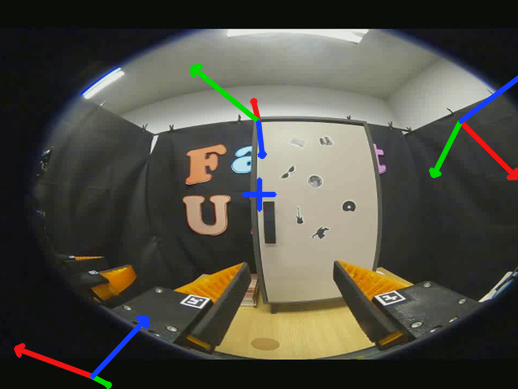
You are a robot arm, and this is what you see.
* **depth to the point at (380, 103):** 67.6 in
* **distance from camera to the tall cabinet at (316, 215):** 19.9 in
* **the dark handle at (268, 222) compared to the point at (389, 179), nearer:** The dark handle at (268, 222)
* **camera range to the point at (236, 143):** 47.2 in
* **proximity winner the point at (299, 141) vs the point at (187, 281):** The point at (299, 141)
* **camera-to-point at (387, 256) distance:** 36.5 in
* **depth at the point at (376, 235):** 18.2 in
